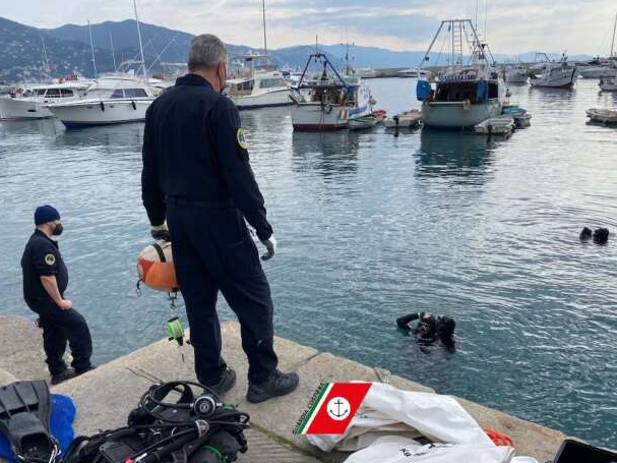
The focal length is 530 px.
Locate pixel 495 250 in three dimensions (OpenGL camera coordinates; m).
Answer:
(3.63, -0.38, -10.20)

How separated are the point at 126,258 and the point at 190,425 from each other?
9.04 metres

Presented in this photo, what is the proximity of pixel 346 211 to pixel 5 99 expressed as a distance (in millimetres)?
50058

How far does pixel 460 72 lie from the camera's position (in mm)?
32693

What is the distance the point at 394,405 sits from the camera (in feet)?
8.44

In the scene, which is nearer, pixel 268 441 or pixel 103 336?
pixel 268 441

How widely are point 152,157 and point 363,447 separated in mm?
1981

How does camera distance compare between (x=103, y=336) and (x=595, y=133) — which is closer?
(x=103, y=336)

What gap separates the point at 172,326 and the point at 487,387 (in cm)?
378

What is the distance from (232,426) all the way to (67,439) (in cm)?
106

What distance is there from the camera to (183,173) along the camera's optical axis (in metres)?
2.88

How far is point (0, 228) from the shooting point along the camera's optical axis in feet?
45.5

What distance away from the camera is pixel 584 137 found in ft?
89.0

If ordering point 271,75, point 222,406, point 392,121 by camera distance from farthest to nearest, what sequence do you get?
1. point 271,75
2. point 392,121
3. point 222,406

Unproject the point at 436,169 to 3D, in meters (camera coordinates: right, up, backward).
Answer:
(4.95, 2.39, -20.42)

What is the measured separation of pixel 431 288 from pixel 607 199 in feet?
27.9

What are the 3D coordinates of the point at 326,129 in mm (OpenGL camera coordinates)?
(1166, 6443, -33700)

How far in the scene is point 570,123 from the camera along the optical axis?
33.9 m

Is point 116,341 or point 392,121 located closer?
point 116,341

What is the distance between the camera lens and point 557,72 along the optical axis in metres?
76.0

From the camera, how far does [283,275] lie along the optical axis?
9435mm

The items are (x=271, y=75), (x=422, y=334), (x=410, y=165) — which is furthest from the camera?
(x=271, y=75)

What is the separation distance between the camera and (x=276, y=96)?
60.6m
